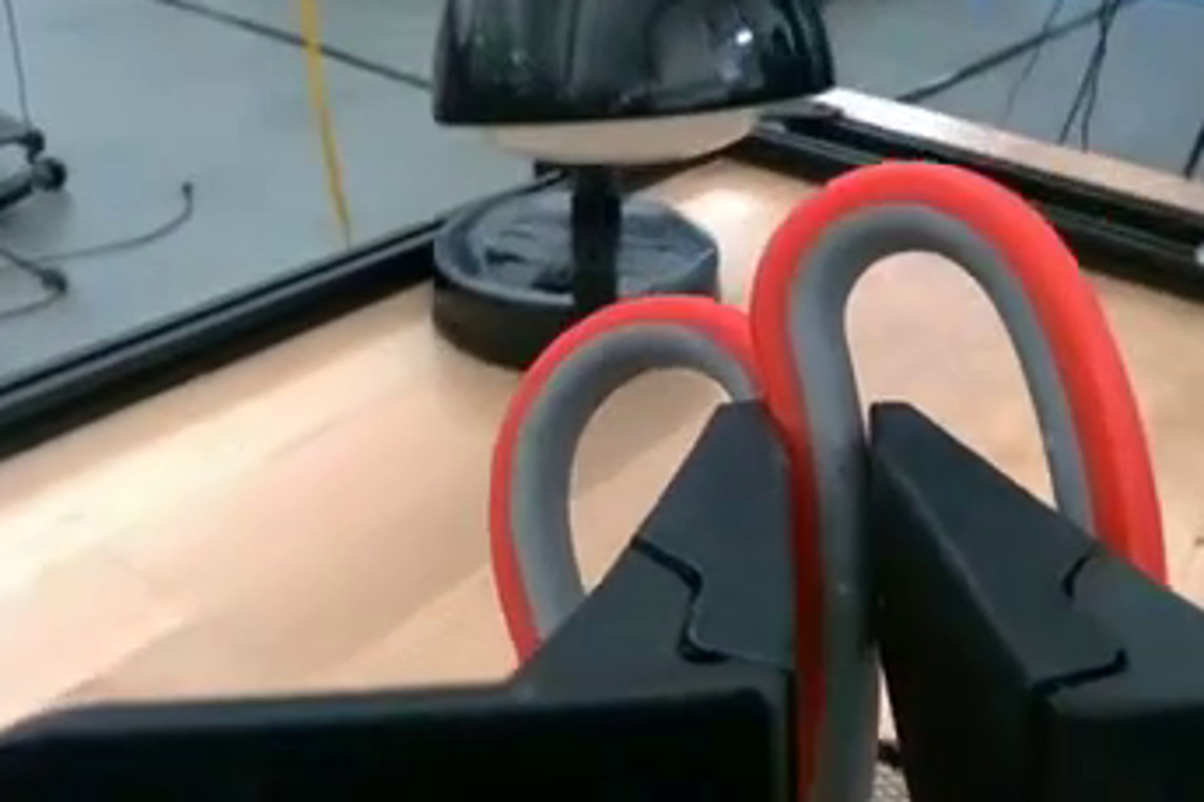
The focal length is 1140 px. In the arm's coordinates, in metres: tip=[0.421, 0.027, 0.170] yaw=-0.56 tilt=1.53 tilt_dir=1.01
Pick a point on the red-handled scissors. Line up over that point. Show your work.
Red-handled scissors: pixel (820, 358)
Where the gripper would land: (827, 443)
Gap right in the picture ≈ -0.003 m
Gap up in the picture ≈ -0.003 m
Picture right, in the arm's axes = (cos(yaw), sin(yaw)) = (cos(-0.56), sin(-0.56)) = (0.847, -0.531)
Picture up, in the arm's axes = (-sin(yaw), cos(yaw)) = (0.531, 0.847)
Move = gap right × picture right + gap up × picture up = -0.003 × (0.847, -0.531) + (-0.003) × (0.531, 0.847) = (-0.004, -0.001) m
New position = tip + move = (0.421, 0.027) + (-0.004, -0.001) = (0.417, 0.026) m
Distance to move = √((-0.004)² + (-0.001)²) = 0.004 m
Lined up before the move (within 0.02 m)? 0.004 < 0.02, so yes
